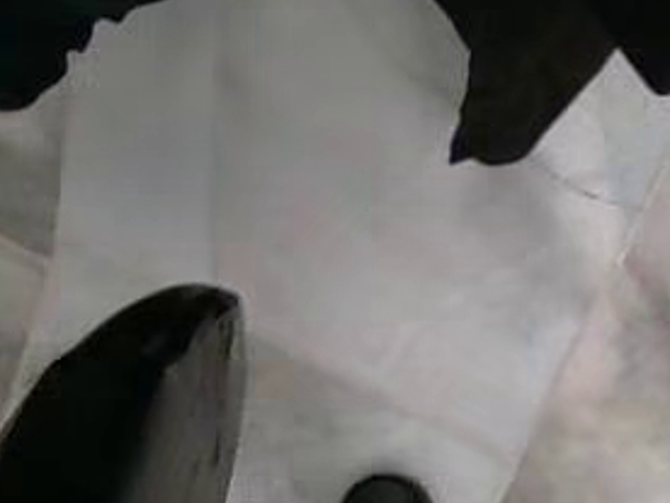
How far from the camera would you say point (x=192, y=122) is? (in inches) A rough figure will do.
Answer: Looks like 27 inches.
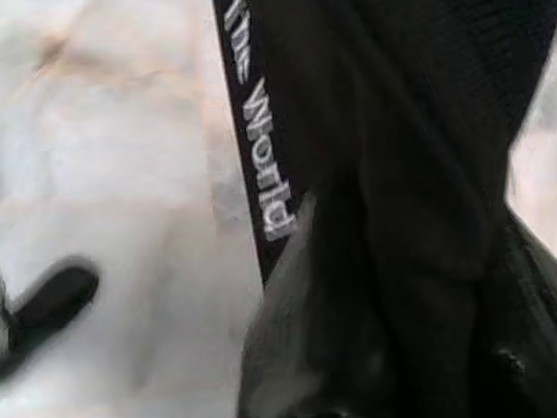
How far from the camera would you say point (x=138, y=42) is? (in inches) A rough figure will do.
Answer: Looks like 35 inches.
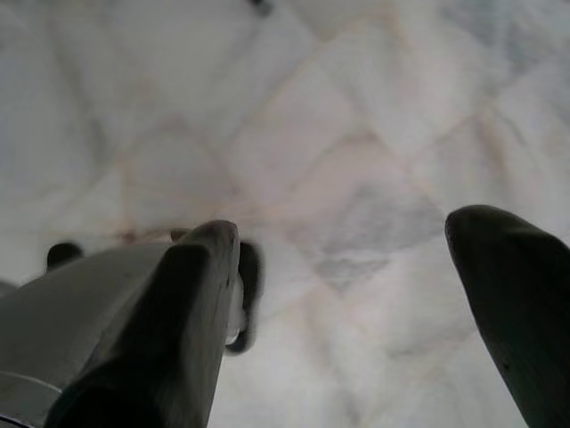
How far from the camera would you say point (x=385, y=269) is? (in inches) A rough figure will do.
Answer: Looks like 26 inches.
